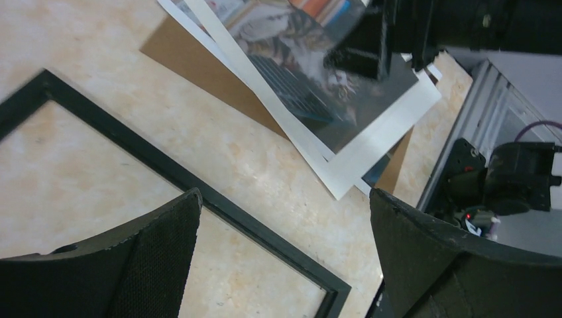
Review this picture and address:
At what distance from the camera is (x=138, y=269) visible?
0.084 m

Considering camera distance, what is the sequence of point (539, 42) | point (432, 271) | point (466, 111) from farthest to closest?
point (466, 111)
point (539, 42)
point (432, 271)

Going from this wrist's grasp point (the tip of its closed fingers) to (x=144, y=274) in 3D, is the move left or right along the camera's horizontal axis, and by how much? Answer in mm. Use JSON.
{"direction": "left", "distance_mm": 44}

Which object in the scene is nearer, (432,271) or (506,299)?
(506,299)

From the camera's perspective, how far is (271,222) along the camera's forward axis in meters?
0.366

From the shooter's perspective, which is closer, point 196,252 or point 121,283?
point 121,283

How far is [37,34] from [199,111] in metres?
0.189

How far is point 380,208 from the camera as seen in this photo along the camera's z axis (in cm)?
13.0

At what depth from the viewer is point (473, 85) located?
1.862ft

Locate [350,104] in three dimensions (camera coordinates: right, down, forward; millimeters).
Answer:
(100, -85, 446)

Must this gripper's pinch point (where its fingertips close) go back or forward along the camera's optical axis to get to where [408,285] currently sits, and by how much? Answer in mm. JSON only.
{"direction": "back", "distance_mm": 48}

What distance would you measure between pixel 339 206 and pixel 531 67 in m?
0.504

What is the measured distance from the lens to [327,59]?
312 mm

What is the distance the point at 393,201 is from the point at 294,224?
0.266 meters

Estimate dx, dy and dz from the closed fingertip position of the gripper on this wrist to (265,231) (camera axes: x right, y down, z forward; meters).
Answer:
(-0.025, 0.070, 0.202)

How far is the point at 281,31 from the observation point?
0.429m

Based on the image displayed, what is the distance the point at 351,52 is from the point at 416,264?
23.9 cm

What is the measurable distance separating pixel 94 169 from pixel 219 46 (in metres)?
0.217

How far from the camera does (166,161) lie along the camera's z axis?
0.325m

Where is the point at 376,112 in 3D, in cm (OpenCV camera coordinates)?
(14.5, -7.4, 46.0)

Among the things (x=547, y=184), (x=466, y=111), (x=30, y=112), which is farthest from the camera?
(x=466, y=111)

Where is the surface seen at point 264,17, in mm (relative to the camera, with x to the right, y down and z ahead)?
(-31, -210, 423)

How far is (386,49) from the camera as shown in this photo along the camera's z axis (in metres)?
0.256

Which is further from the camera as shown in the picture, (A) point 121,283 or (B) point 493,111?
(B) point 493,111

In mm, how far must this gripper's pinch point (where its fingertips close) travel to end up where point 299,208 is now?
239

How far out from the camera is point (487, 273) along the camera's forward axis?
62 mm

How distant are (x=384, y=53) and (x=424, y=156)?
281 mm
